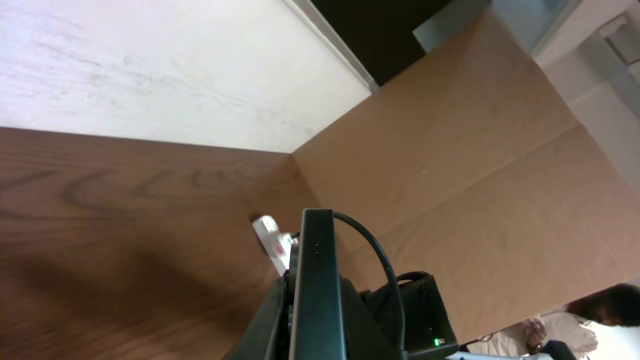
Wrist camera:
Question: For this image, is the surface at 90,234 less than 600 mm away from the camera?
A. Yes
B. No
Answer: A. Yes

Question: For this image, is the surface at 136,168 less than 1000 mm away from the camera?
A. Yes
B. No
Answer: A. Yes

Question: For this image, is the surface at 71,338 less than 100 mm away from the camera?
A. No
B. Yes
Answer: A. No

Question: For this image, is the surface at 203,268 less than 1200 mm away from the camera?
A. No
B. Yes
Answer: B. Yes

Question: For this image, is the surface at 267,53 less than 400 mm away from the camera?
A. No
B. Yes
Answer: A. No

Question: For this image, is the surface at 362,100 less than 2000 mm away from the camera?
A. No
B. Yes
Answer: B. Yes

